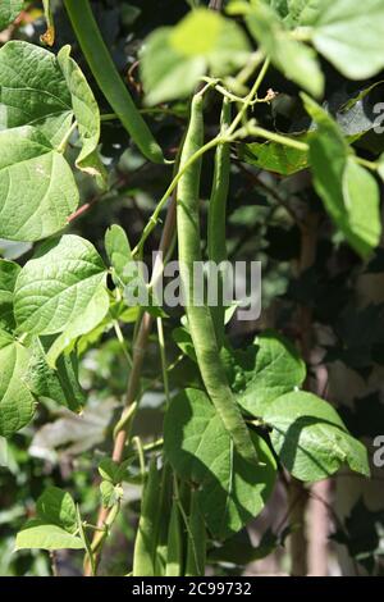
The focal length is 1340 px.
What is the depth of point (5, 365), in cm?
82.5
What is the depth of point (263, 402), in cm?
92.0
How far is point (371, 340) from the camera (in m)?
1.135
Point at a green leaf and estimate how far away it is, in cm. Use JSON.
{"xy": [216, 464], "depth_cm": 85.9}
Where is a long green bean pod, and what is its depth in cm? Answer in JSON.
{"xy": [187, 283], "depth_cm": 78.1}
